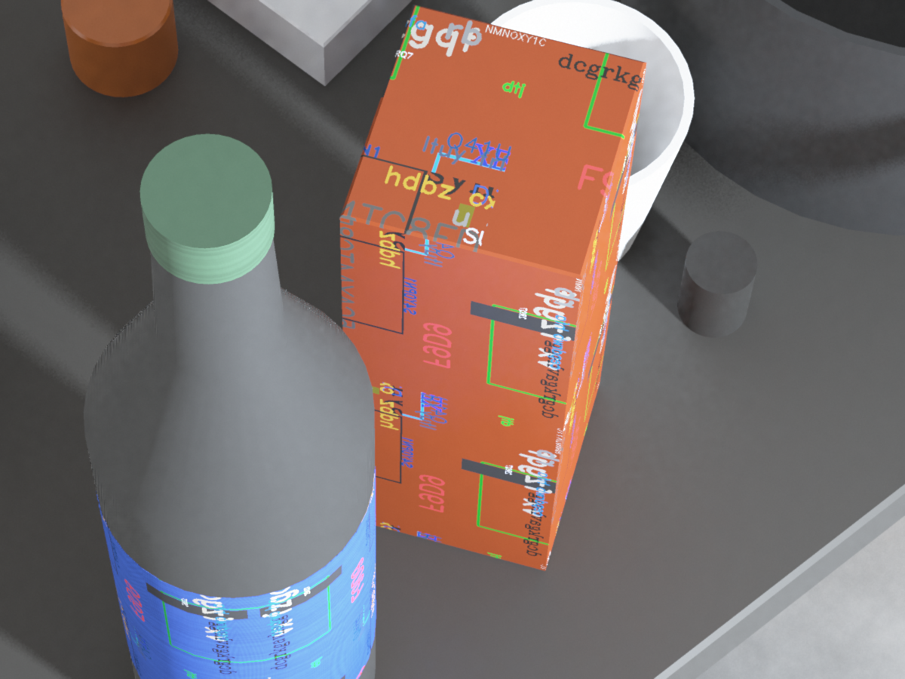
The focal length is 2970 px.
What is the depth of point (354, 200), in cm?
79.2
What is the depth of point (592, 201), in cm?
79.3
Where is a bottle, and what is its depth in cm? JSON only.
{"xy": [233, 445], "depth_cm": 73.9}
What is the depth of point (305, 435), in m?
0.749
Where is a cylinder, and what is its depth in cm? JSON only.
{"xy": [121, 44], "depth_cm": 100.9}
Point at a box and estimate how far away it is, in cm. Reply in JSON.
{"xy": [486, 274], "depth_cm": 79.6}
